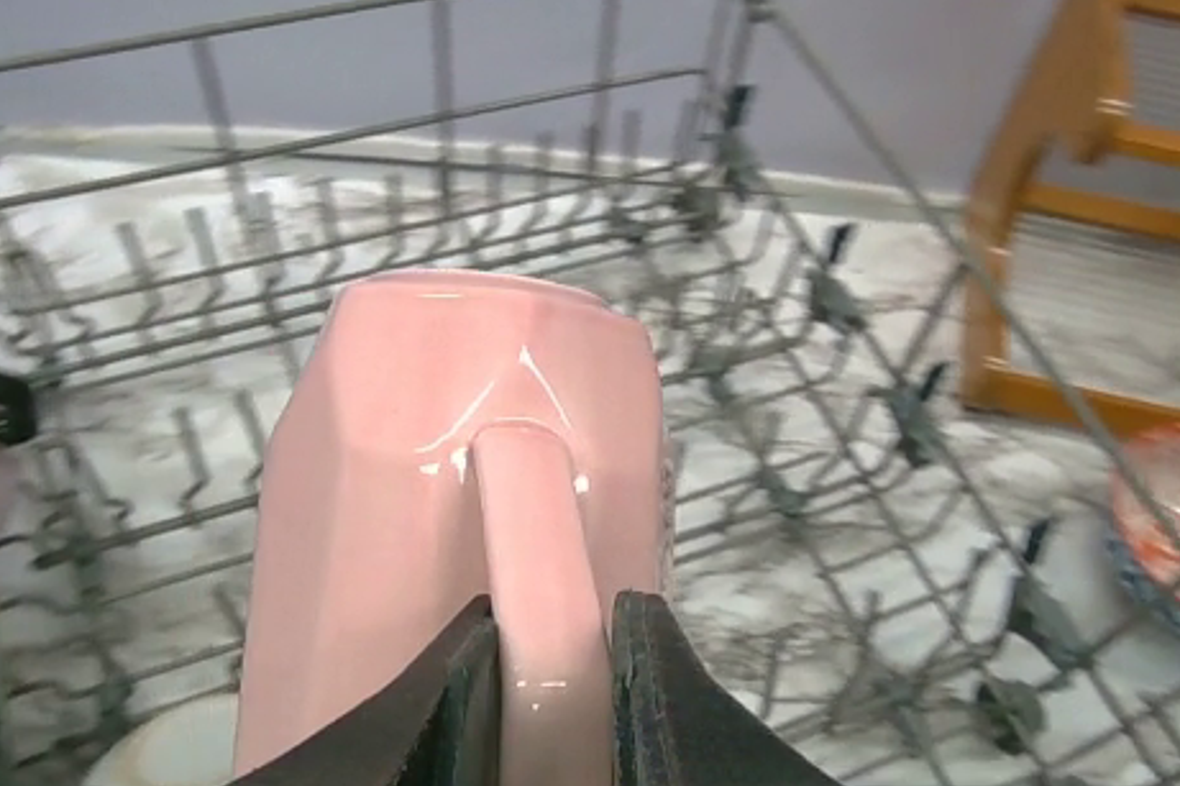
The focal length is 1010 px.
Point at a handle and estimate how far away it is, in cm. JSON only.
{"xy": [531, 485], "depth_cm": 14.8}
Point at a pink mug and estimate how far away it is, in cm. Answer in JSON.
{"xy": [467, 446], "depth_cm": 16.0}
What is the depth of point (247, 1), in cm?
57.1
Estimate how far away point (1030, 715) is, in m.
0.438
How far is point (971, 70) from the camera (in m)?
0.595
